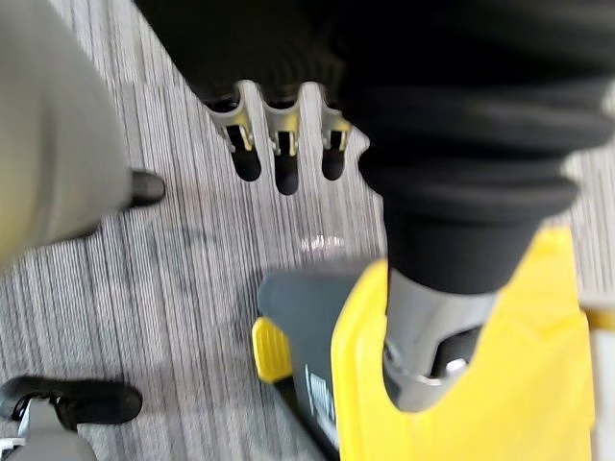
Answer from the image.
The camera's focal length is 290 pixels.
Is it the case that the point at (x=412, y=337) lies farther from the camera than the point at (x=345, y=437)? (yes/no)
No
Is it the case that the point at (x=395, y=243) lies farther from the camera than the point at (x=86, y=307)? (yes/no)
No
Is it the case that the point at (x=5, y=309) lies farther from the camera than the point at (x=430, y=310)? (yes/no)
Yes
